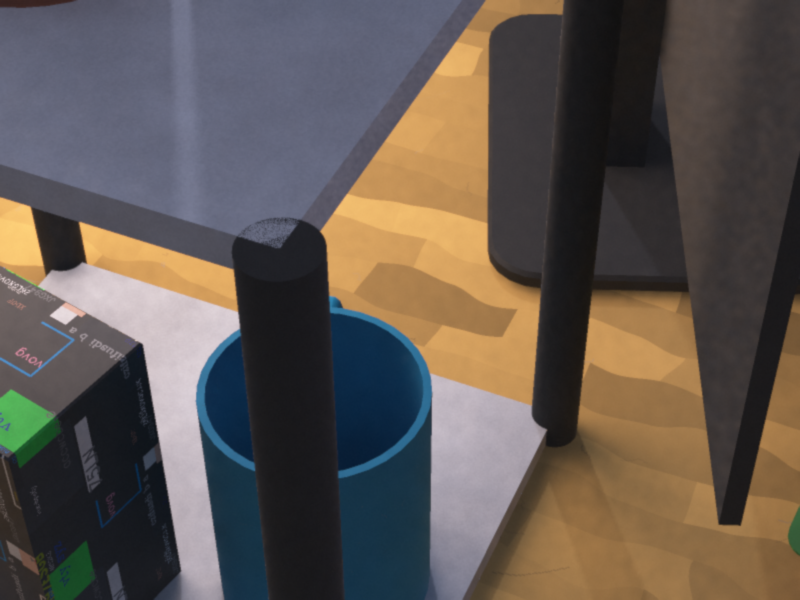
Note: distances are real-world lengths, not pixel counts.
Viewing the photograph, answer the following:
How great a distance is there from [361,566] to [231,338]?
0.308 feet

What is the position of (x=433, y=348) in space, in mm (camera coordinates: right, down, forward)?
(15, 22, 734)

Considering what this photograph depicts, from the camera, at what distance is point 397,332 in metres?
0.58

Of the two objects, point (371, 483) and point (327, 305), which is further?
point (371, 483)

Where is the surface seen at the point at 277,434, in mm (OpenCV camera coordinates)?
(-29, 31, 371)

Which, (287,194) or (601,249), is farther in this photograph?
(601,249)

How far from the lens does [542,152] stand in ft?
2.69

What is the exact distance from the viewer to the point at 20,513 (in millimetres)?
523

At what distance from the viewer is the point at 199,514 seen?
0.65 metres

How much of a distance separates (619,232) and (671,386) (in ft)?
0.31

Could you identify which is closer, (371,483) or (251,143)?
(251,143)

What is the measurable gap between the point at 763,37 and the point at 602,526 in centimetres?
23.6

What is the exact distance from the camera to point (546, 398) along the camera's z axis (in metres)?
0.67

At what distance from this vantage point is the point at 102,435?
54.3cm

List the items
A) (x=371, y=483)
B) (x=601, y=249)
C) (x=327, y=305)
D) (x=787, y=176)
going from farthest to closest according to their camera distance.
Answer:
(x=601, y=249) → (x=371, y=483) → (x=787, y=176) → (x=327, y=305)

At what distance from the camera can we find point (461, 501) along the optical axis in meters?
0.66

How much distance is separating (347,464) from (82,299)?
17.5 cm

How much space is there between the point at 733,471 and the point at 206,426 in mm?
182

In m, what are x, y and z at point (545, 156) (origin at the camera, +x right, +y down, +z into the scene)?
(0.075, -0.074, 0.818)

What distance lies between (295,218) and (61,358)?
8.24 inches

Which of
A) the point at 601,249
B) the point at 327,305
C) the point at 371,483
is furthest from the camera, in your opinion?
the point at 601,249

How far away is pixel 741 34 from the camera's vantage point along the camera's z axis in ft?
1.80

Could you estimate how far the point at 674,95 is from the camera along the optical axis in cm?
71.6
